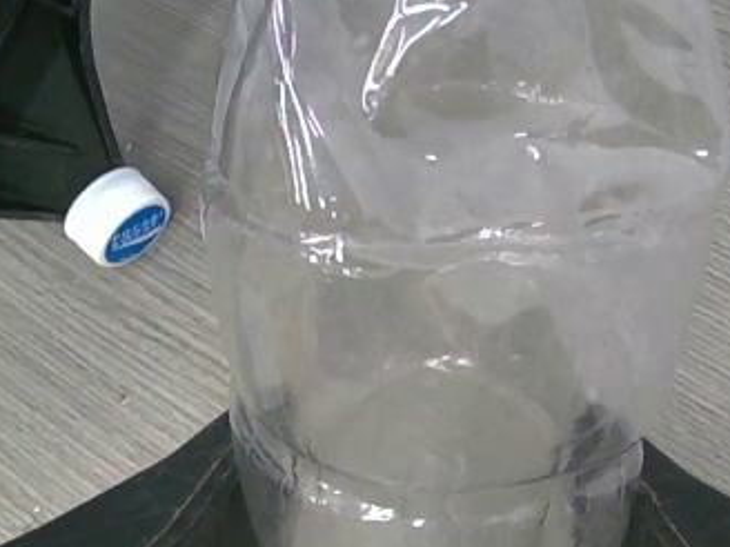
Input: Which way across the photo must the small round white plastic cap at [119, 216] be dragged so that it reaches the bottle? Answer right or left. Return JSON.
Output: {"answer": "right"}
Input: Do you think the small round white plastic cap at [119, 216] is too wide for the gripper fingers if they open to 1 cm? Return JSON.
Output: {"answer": true}
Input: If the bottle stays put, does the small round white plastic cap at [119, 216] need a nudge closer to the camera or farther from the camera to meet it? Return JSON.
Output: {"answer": "closer"}
